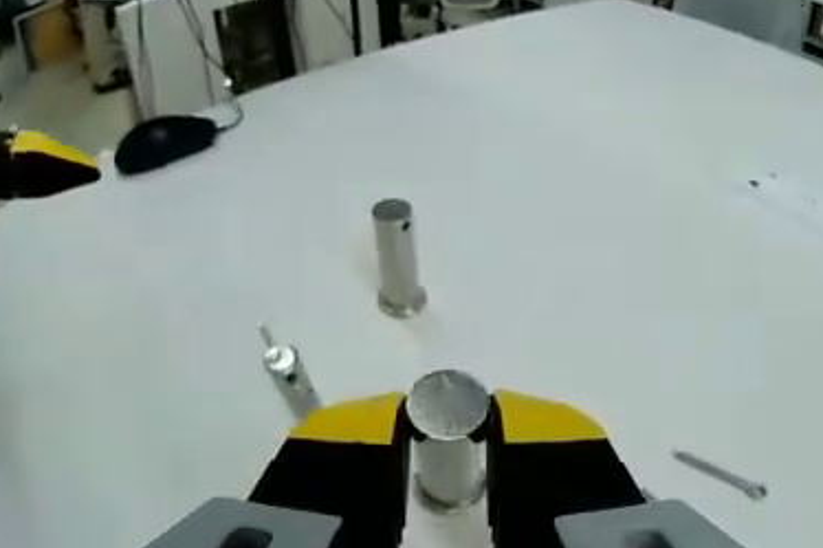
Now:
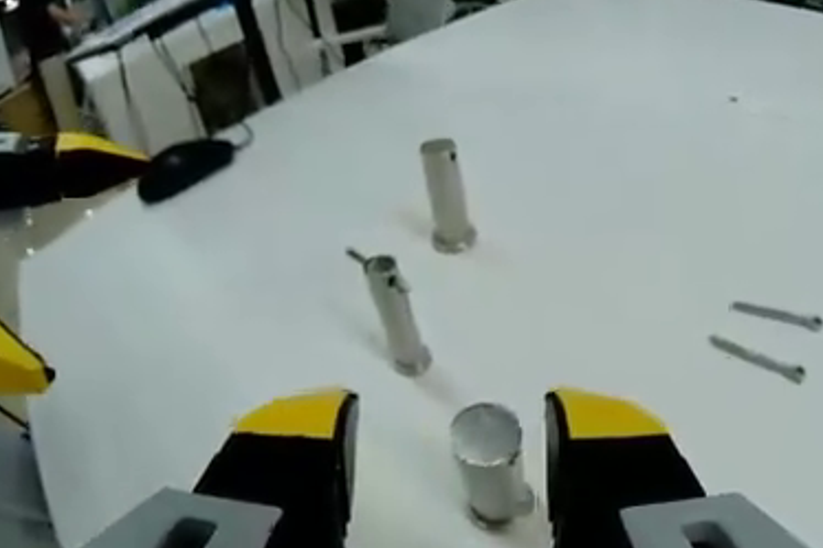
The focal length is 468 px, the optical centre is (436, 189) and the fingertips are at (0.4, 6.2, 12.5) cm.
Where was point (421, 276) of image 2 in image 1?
[358, 341]
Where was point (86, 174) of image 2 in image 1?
[40, 176]
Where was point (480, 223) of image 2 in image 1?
[430, 288]
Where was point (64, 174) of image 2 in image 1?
[19, 174]
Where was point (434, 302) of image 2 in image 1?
[367, 368]
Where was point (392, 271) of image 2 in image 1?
[293, 369]
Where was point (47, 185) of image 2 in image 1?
[1, 183]
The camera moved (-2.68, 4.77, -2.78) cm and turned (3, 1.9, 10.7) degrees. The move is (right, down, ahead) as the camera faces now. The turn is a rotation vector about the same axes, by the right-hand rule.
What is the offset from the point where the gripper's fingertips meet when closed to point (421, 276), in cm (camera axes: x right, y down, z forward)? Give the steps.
In image 1: (358, 341)
Lens distortion: small
Corrected for the turn = (358, 341) rotated by (-3, -1.9, -10.7) degrees = (373, 383)
Disparity in y = 383 - 276 = 107 px
Pixels from centre = 383 - 189 = 194 px
Depth = (focal length * move down - pixels from centre * move ahead) / disparity = (468 * 4.77 - 194 * (-2.78)) / 107 = (2232.36 - (-539.32)) / 107 = 2771.68 / 107 = 25.9 cm
Right of the camera = (x - centre x) * depth / focal length = (421 - 436) * 25.9 / 468 = -0.8 cm
Down from the camera = (y - centre y) * depth / focal length = (276 - 189) * 25.9 / 468 = 4.8 cm
From the fingertips = (right, down, depth) - fingertips = (-0.8, 4.8, 25.9) - (0.4, 6.2, 12.5) = (-1.2, -1.4, 13.4) cm
Between the fingers? no
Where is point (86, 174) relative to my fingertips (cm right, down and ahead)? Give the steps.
In image 1: (40, 176)
Lens distortion: too large to triangulate
Depth ~ 16.4 cm
Right of the camera ~ -15.4 cm
Down from the camera ~ -0.7 cm
From the fingertips = (right, down, depth) - fingertips = (-15.4, -0.7, 16.4) - (0.4, 6.2, 12.5) = (-15.8, -6.9, 3.9) cm
Between the fingers? no
